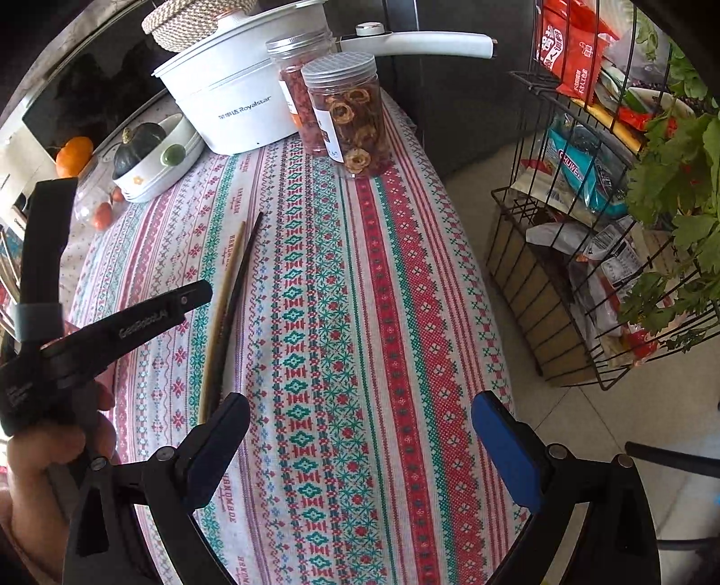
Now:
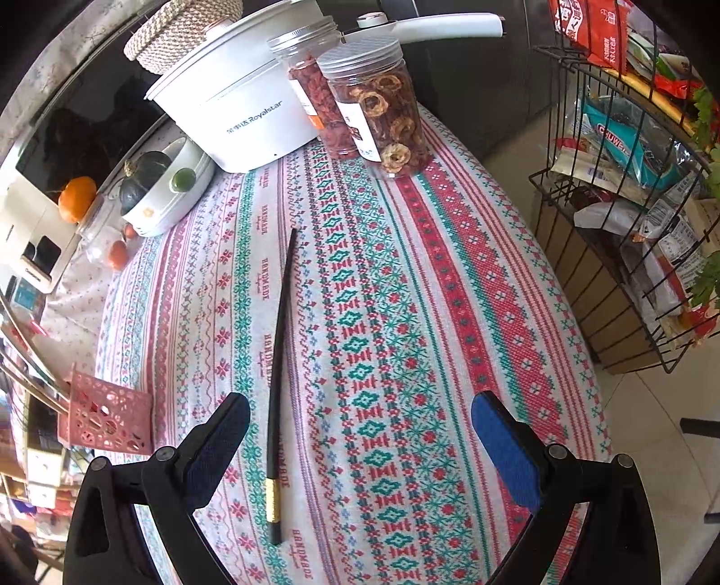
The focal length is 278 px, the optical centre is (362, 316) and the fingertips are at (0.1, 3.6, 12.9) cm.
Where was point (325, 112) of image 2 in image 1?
[304, 113]
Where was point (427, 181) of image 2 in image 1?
[382, 184]
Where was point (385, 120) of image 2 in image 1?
[351, 127]
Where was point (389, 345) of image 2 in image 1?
[319, 318]
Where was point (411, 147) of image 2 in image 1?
[372, 153]
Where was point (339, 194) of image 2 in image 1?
[305, 187]
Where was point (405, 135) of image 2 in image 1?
[367, 141]
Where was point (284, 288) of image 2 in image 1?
[244, 262]
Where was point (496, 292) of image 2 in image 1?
[418, 285]
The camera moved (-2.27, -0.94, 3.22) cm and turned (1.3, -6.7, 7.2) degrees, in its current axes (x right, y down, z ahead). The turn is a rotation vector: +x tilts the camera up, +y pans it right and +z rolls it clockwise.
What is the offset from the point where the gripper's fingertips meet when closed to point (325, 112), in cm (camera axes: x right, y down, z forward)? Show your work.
Same point in image 1: (304, 113)
Lens distortion: too large to triangulate
Depth ≈ 19.3 cm
Right of the camera ≈ -3.2 cm
Down from the camera ≈ -17.8 cm
Offset = (right, down, depth) - fingertips = (-3.2, -17.8, 19.3) - (0.1, 3.6, 12.9) = (-3.3, -21.4, 6.4) cm
Between the fingers? no
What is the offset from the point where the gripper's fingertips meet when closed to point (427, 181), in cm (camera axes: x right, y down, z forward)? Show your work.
Same point in image 1: (382, 184)
Lens distortion: too large to triangulate
Depth ≈ 20.6 cm
Right of the camera ≈ 5.4 cm
Down from the camera ≈ -11.2 cm
Offset = (right, down, depth) - fingertips = (5.4, -11.2, 20.6) - (0.1, 3.6, 12.9) = (5.3, -14.8, 7.7) cm
Between the fingers? no
